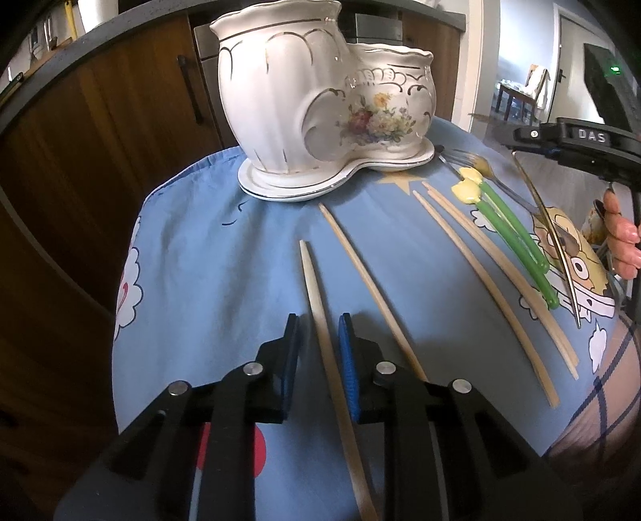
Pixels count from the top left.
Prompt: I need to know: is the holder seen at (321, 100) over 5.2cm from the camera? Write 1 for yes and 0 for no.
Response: 1

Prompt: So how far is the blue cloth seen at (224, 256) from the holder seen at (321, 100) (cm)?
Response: 11.6

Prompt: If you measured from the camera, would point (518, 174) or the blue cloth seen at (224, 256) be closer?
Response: blue cloth seen at (224, 256)

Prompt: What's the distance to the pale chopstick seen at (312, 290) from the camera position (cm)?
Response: 13.8

